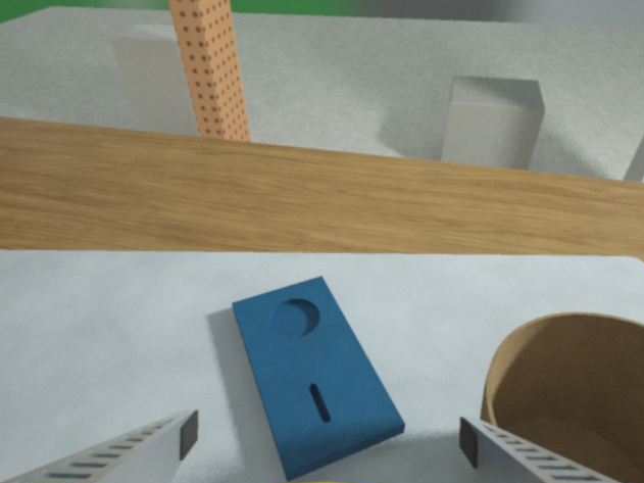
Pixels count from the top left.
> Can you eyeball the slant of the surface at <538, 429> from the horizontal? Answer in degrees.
0 degrees
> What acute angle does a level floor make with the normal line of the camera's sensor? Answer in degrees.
40 degrees
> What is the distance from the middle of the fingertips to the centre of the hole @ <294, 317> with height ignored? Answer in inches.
5 inches
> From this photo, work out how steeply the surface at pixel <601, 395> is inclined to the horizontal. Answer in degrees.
77 degrees
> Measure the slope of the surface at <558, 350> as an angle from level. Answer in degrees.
82 degrees
